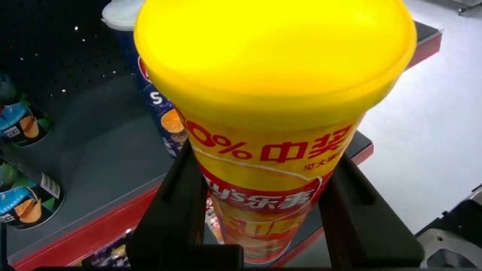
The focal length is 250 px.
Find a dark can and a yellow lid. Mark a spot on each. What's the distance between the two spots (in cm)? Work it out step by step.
Dark can: at (24, 121), depth ≈ 38.0 cm
Yellow lid: at (269, 64), depth ≈ 4.7 cm
Difference in the image plane ≈ 33.7 cm
Depth difference = 38.0 - 4.7 = 33.3 cm
Total distance = √(difference in the image plane² + depth difference²) = √(33.7² + 33.3²) = 47.4 cm
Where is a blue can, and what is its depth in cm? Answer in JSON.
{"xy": [114, 13], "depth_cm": 20.2}
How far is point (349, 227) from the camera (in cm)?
7.1
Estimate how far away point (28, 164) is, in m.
0.290
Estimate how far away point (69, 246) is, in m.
0.303
